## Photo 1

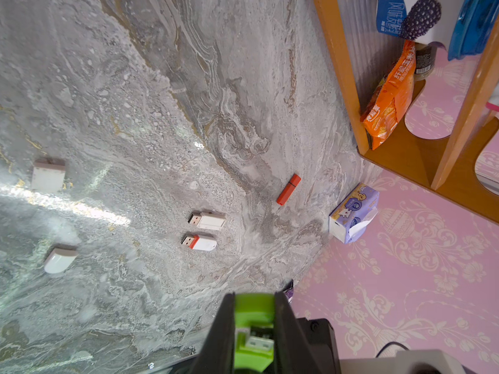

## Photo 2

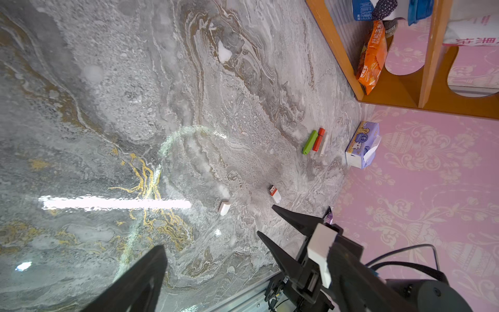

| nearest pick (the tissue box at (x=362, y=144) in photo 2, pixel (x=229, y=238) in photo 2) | pixel (x=229, y=238) in photo 2 |
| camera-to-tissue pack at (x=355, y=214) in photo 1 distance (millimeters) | 527 |
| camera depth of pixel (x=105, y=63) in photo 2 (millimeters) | 138 |
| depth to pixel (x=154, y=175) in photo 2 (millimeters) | 191 |
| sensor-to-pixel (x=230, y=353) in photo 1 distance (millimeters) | 62 |
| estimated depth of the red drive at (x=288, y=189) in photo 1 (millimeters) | 349 |
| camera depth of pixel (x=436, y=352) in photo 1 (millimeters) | 115 |
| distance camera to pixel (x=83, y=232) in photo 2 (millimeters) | 162 |
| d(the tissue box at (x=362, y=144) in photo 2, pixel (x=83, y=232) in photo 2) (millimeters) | 704 |
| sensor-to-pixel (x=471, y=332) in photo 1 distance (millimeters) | 499 |
